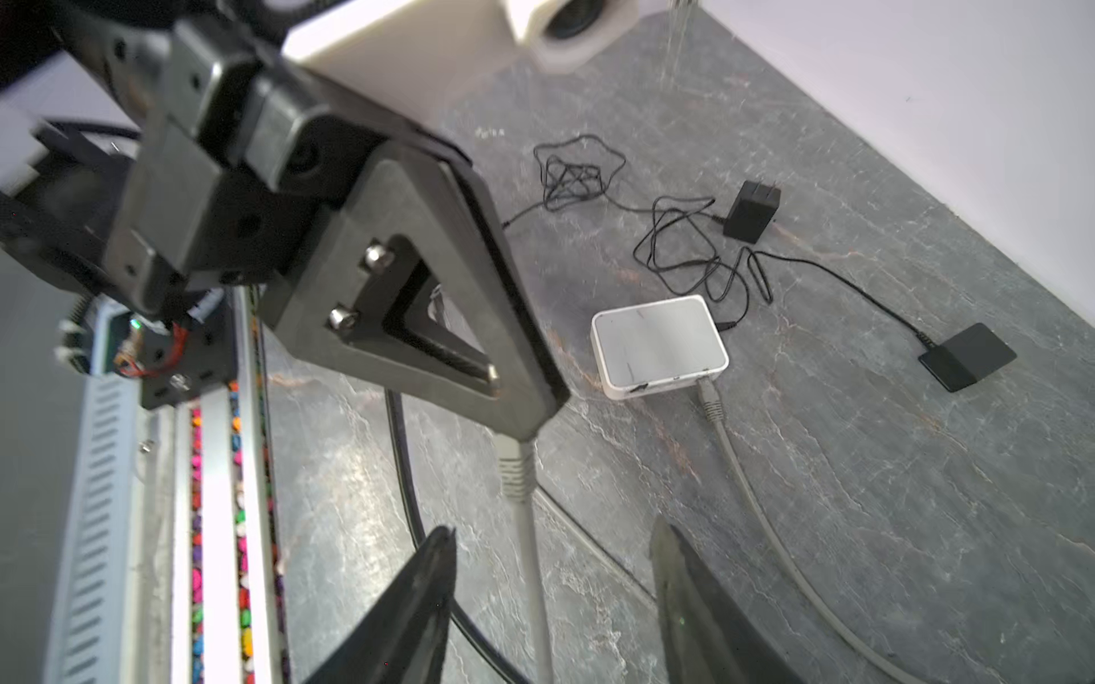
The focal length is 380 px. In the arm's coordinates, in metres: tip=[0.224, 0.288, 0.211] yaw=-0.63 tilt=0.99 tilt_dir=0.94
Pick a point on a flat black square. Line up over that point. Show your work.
Flat black square: pixel (966, 355)
Where the gripper would land: (551, 557)
Offset right in the image ~ 0.340 m
Offset up in the image ~ 0.131 m
Image right, in the arm's axes = (cos(yaw), sin(yaw)) = (cos(-0.63), sin(-0.63)) = (0.808, -0.589)
Image up, in the arm's axes = (-sin(yaw), cos(yaw)) = (0.589, 0.808)
Move = offset right * image right + offset up * image up = 0.340 * (0.808, -0.589) + 0.131 * (0.589, 0.808) = (0.352, -0.094) m
Target = tip + move = (0.224, 0.288) + (0.352, -0.094) = (0.576, 0.194) m
Distance to move = sqrt(0.352**2 + (-0.094)**2) = 0.364 m
Already lined up (within 0.02 m)? 0.364 >= 0.02, so no
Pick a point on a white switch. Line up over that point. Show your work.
White switch: pixel (659, 343)
Where the gripper would land: (551, 557)
Offset right in the image ~ 0.092 m
Offset up in the image ~ 0.147 m
Image right, in the arm's axes = (cos(yaw), sin(yaw)) = (cos(-0.63), sin(-0.63)) = (0.808, -0.589)
Image up, in the arm's axes = (-sin(yaw), cos(yaw)) = (0.589, 0.808)
Move = offset right * image right + offset up * image up = 0.092 * (0.808, -0.589) + 0.147 * (0.589, 0.808) = (0.161, 0.065) m
Target = tip + move = (0.224, 0.288) + (0.161, 0.065) = (0.385, 0.353) m
Distance to move = sqrt(0.161**2 + 0.065**2) = 0.174 m
Already lined up (within 0.02 m)? 0.174 >= 0.02, so no
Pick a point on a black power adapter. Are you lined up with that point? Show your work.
Black power adapter: pixel (751, 211)
Where the gripper would land: (551, 557)
Offset right in the image ~ 0.195 m
Offset up in the image ~ 0.272 m
Image right, in the arm's axes = (cos(yaw), sin(yaw)) = (cos(-0.63), sin(-0.63)) = (0.808, -0.589)
Image up, in the arm's axes = (-sin(yaw), cos(yaw)) = (0.589, 0.808)
Move = offset right * image right + offset up * image up = 0.195 * (0.808, -0.589) + 0.272 * (0.589, 0.808) = (0.318, 0.105) m
Target = tip + move = (0.224, 0.288) + (0.318, 0.105) = (0.542, 0.393) m
Distance to move = sqrt(0.318**2 + 0.105**2) = 0.335 m
Lined up (within 0.02 m)? 0.335 >= 0.02, so no
